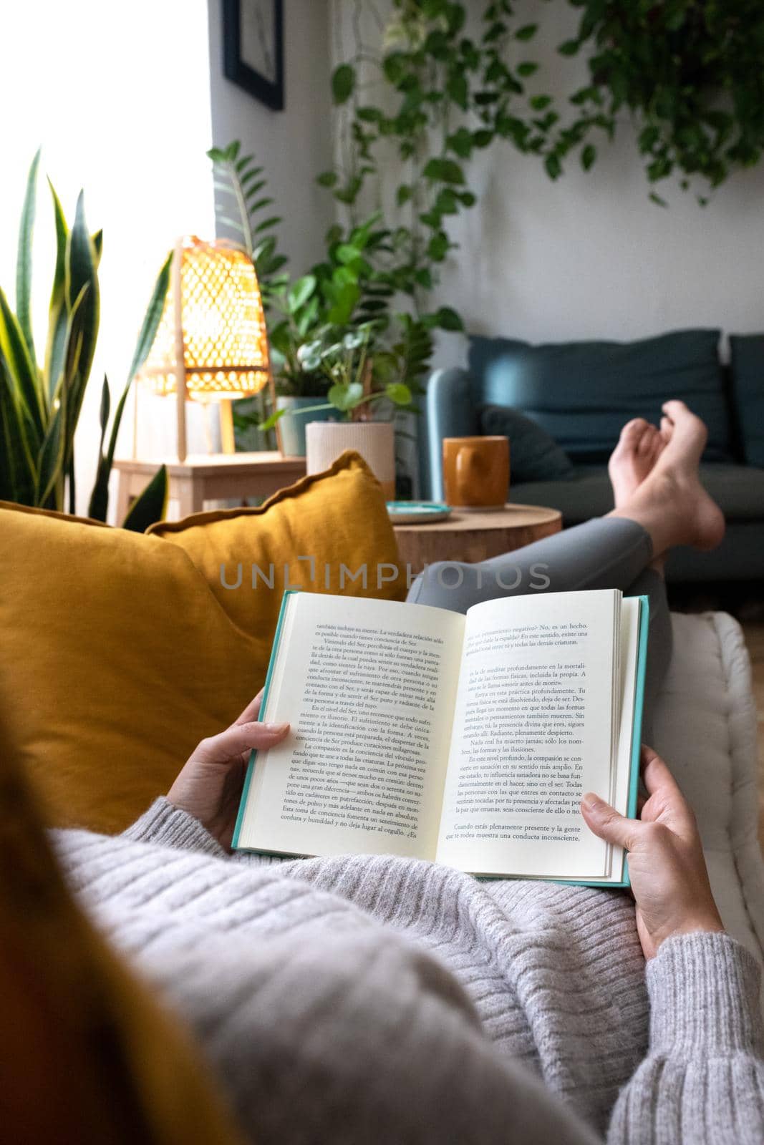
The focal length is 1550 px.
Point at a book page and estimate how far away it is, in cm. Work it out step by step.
Pixel: (532, 736)
Endpoints: (511, 874), (555, 595)
Size in the image = sqrt((555 - 511)^2 + (874 - 595)^2) = 282 px
True size: about 21.4 cm
Depth = focal length * true size / size in the image = 1550 * 21.4 / 282 = 117.6 cm
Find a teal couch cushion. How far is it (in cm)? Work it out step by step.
Pixel: (605, 387)
Endpoints: (472, 373), (724, 394)
Size in the image = sqrt((724 - 472)^2 + (394 - 373)^2) = 253 px
True size: about 58.9 cm
Depth = focal length * true size / size in the image = 1550 * 58.9 / 253 = 360.8 cm
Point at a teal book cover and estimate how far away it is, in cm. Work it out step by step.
Pixel: (635, 736)
Endpoints: (607, 887), (649, 597)
Size in the image = sqrt((649 - 607)^2 + (887 - 597)^2) = 293 px
True size: about 22.4 cm
Depth = focal length * true size / size in the image = 1550 * 22.4 / 293 = 118.5 cm
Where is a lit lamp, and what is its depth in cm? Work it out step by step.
Pixel: (210, 335)
Endpoints: (182, 461), (214, 243)
Size in the image = sqrt((214 - 182)^2 + (461 - 243)^2) = 220 px
True size: about 34.4 cm
Depth = focal length * true size / size in the image = 1550 * 34.4 / 220 = 242.4 cm
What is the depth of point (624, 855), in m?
1.11
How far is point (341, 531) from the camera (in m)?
1.44
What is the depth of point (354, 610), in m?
1.26
